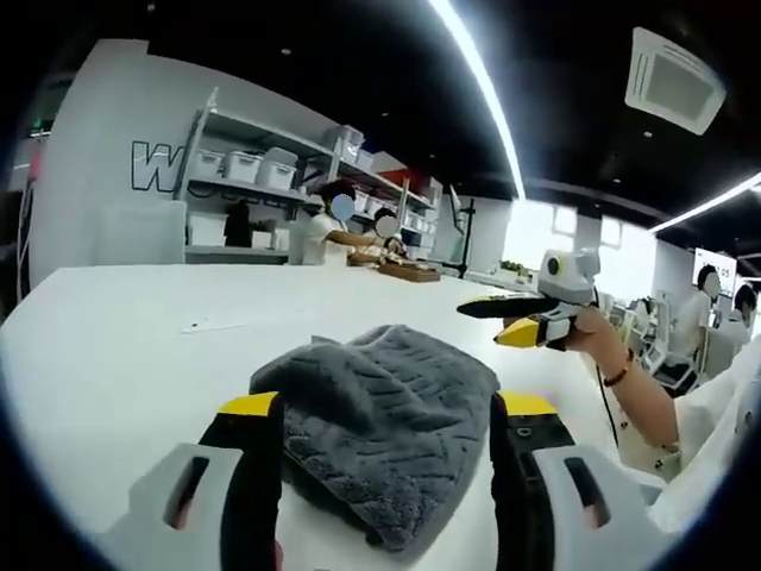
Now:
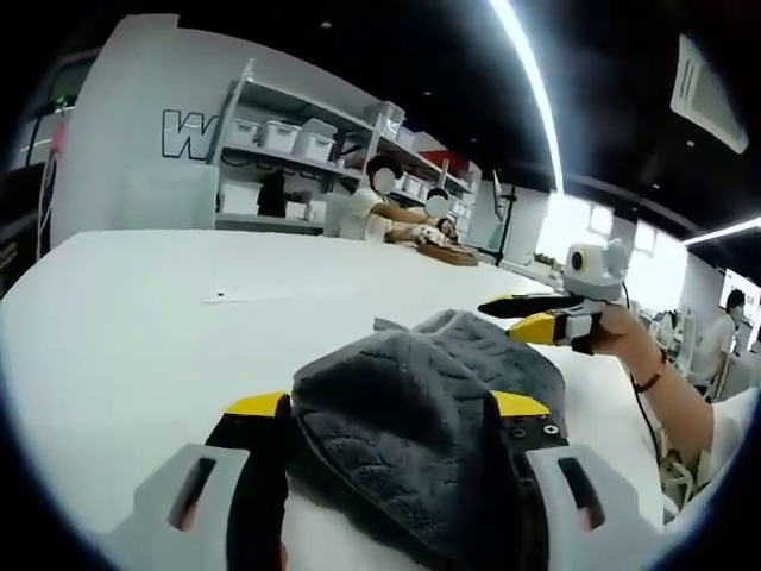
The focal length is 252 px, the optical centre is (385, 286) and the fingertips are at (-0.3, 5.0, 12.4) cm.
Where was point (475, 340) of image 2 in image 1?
[403, 349]
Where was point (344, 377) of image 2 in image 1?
[280, 379]
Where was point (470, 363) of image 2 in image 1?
[392, 367]
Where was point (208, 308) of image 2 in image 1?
[184, 337]
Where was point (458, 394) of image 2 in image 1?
[372, 389]
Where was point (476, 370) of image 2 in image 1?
[396, 372]
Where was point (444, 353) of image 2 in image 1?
[365, 360]
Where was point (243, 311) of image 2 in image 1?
[216, 338]
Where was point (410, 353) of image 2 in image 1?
[329, 358]
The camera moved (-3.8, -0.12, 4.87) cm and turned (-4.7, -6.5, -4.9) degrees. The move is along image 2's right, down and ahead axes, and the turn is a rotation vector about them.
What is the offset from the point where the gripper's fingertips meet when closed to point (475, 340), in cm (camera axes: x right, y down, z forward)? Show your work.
Same point in image 1: (403, 349)
Lens distortion: too large to triangulate
Depth by eye ≈ 22.9 cm
Right of the camera ≈ 8.7 cm
Down from the camera ≈ 5.3 cm
Offset = (right, down, depth) - fingertips = (8.7, 5.3, 22.9) - (-0.3, 5.0, 12.4) = (9.0, 0.3, 10.5) cm
Between the fingers? no
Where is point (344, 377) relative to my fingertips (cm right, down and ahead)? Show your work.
Same point in image 1: (280, 379)
Lens distortion: too large to triangulate
Depth by eye ≈ 12.0 cm
Right of the camera ≈ -2.0 cm
Down from the camera ≈ 4.6 cm
Offset = (right, down, depth) - fingertips = (-2.0, 4.6, 12.0) - (-0.3, 5.0, 12.4) = (-1.7, -0.4, -0.4) cm
Between the fingers? yes
